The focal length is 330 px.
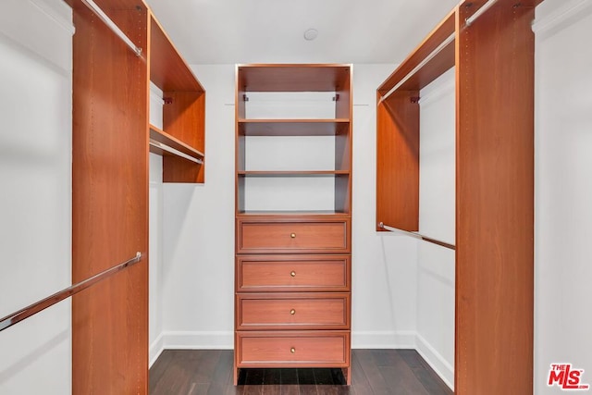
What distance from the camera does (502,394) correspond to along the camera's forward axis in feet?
4.58

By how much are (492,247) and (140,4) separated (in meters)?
1.75

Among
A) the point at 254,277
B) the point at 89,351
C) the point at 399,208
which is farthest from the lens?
the point at 399,208

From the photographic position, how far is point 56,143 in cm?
130

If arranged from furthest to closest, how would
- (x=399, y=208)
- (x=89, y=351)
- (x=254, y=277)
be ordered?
(x=399, y=208), (x=254, y=277), (x=89, y=351)

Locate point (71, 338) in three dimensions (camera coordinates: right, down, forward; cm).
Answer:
(-94, 59, 138)

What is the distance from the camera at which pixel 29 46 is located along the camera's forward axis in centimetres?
119

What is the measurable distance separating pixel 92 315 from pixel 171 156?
131 centimetres

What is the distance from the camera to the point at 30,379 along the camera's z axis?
1199mm

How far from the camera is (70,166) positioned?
1.37 m

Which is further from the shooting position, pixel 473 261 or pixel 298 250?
pixel 298 250

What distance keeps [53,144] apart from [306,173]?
1.30m

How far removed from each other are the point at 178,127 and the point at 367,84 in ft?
4.85

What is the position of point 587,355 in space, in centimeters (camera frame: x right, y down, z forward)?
(107, 58, 121)

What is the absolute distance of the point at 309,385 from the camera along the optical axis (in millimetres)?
2086

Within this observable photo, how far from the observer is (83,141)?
1.36 m

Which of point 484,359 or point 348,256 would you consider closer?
point 484,359

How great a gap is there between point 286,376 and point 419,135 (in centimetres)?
193

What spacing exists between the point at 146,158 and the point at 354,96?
1.74 meters

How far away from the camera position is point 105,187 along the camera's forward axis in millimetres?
1364

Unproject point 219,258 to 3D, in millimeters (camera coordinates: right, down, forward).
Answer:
(-595, 476, 2582)

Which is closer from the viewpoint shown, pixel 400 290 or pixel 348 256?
pixel 348 256

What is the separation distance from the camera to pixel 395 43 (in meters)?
2.24
